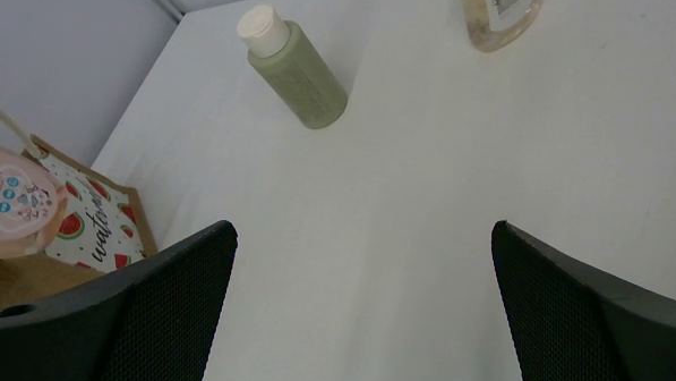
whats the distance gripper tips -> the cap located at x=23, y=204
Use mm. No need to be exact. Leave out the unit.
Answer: 398
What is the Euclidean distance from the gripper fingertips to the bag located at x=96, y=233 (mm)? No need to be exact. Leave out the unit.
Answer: 434
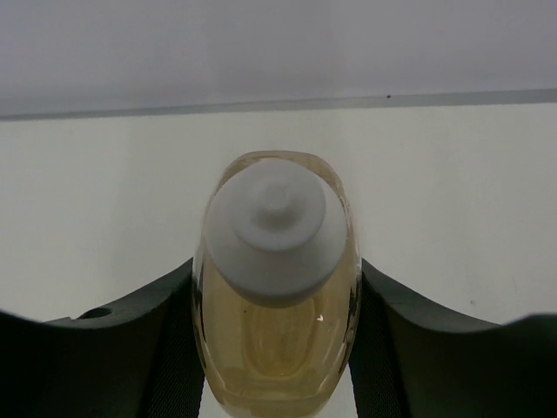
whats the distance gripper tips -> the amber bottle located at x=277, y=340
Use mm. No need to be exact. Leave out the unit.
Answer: 55
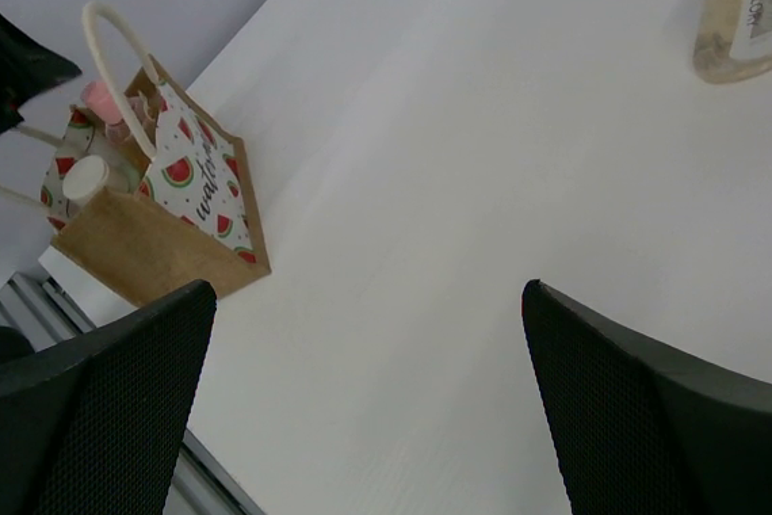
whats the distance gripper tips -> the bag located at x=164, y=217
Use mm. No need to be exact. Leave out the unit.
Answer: 356
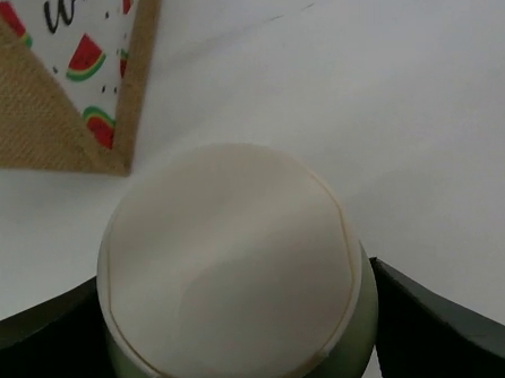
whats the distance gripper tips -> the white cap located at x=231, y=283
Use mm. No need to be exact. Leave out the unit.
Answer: 63
